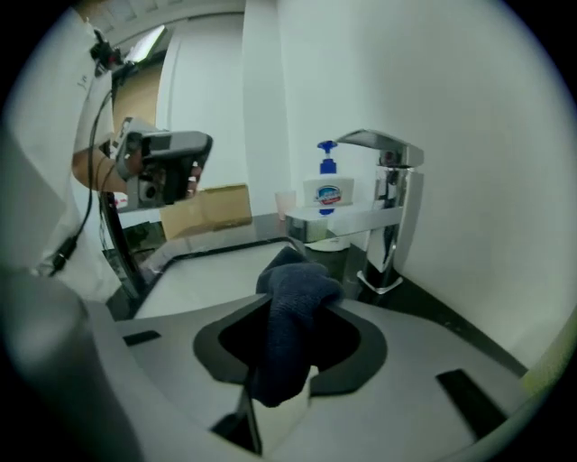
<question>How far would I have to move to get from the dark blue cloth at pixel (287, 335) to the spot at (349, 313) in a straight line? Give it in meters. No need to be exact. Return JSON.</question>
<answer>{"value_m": 0.04}</answer>
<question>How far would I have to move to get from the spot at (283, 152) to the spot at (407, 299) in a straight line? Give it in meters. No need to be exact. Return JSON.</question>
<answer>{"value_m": 0.65}</answer>
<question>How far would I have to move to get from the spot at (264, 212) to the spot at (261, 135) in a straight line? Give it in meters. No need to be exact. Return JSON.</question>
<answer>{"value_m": 0.35}</answer>
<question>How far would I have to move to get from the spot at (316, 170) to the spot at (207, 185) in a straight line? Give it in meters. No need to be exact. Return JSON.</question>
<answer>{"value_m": 0.72}</answer>
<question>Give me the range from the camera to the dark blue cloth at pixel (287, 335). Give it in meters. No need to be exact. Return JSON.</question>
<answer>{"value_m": 0.08}</answer>
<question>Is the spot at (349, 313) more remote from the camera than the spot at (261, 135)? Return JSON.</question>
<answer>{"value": false}</answer>
